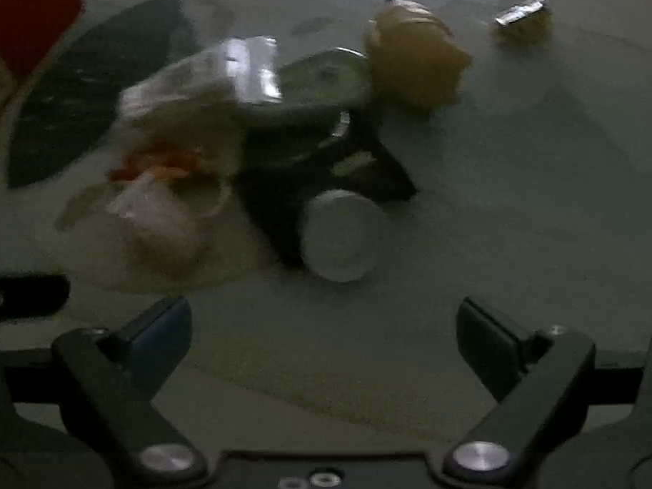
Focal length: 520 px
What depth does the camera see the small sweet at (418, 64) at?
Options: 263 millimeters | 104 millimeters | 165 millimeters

263 millimeters

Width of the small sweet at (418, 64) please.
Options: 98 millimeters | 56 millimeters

56 millimeters

